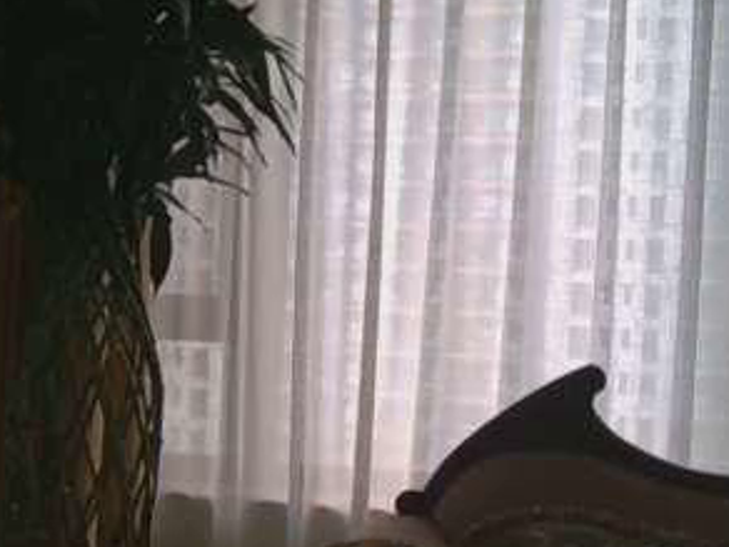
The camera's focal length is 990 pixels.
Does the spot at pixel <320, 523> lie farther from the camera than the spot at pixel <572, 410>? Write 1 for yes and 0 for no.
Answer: 1
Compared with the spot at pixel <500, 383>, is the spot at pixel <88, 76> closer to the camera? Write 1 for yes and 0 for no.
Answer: 1
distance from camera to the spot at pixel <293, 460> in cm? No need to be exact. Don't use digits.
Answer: Two hundred forty-nine centimetres
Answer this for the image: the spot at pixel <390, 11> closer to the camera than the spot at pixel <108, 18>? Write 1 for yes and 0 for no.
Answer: 0
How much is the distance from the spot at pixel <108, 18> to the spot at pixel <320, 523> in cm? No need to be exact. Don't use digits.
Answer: One hundred thirty-five centimetres
